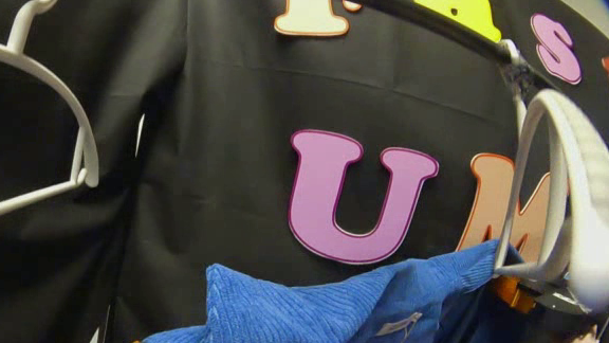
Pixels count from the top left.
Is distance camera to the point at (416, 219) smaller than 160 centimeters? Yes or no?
yes

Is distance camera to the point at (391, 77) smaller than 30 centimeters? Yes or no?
no

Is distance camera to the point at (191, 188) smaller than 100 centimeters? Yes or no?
yes

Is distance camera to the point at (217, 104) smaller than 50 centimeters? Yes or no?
no

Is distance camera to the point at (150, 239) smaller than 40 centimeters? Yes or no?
no

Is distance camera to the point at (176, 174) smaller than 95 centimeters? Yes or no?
yes

